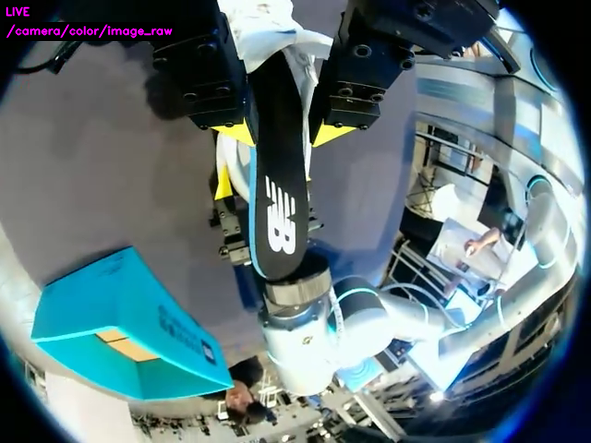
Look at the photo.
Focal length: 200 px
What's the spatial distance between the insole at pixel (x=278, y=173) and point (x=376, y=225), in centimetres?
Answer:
42.6
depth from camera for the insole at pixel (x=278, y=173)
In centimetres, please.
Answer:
14.4
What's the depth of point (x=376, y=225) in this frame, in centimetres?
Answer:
48.1
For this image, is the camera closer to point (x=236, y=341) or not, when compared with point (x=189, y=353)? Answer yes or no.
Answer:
no
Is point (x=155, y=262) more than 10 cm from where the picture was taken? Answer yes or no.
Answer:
yes
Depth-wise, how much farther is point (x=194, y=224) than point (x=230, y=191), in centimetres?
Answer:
5.2
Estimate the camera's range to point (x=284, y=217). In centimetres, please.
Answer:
15.3
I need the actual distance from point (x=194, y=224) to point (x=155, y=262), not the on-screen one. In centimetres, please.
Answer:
9.4
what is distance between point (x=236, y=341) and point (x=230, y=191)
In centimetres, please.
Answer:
46.7
